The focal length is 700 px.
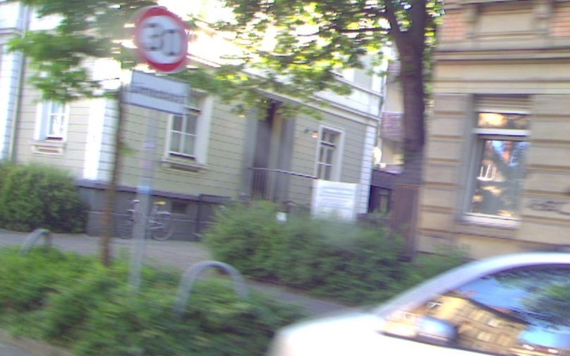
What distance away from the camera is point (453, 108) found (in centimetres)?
1150

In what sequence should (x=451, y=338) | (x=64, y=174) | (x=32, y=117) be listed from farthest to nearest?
(x=32, y=117)
(x=64, y=174)
(x=451, y=338)

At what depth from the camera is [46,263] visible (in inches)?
347

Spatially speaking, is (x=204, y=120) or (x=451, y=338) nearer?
(x=451, y=338)

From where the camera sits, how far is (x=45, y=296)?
7.94 m

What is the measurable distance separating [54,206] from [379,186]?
54.2 feet

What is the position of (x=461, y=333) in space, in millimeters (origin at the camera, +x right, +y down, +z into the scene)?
(979, 834, 3759)

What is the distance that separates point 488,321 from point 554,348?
4.81 ft

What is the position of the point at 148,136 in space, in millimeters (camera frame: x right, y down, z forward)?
(-3358, -986, 19009)

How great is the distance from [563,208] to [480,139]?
2104 millimetres

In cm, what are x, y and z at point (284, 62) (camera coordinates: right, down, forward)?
(6, -235, 1545)

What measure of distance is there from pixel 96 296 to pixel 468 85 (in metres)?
6.96

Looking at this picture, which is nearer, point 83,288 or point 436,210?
point 83,288

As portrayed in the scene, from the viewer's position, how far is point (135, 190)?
18745 mm

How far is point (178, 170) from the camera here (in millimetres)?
19785

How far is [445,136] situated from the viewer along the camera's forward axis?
11560 mm

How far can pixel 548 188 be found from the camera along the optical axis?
1022 centimetres

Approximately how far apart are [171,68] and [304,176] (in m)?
16.6

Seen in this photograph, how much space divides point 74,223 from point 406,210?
354 inches

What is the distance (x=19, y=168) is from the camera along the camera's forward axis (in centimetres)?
1742

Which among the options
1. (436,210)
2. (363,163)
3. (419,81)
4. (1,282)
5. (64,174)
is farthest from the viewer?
(363,163)

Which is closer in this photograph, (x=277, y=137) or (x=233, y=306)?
(x=233, y=306)

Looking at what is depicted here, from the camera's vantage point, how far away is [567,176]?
395 inches
